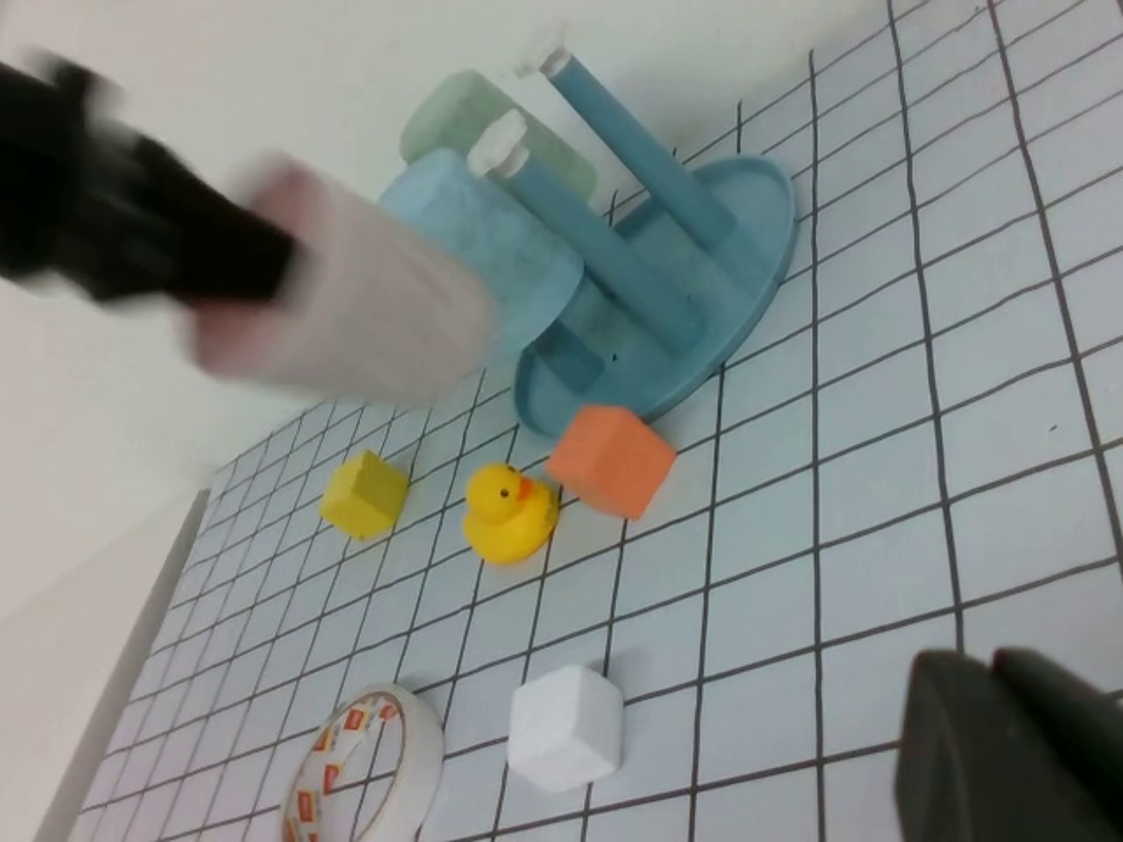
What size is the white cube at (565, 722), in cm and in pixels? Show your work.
Real size ≈ 4.6 cm
Edges: (565, 667), (565, 790)
Size in the image = 790 - 667 = 123 px
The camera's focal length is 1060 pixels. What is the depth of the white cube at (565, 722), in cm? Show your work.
Distance from the camera = focal length · real size / size in the image = 1060 · 4.6 / 123 = 39.6 cm
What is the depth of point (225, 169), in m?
0.747
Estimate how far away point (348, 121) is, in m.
0.707
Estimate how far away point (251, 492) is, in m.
0.876
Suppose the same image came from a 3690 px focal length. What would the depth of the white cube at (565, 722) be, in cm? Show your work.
Distance from the camera = focal length · real size / size in the image = 3690 · 4.6 / 123 = 138.0 cm
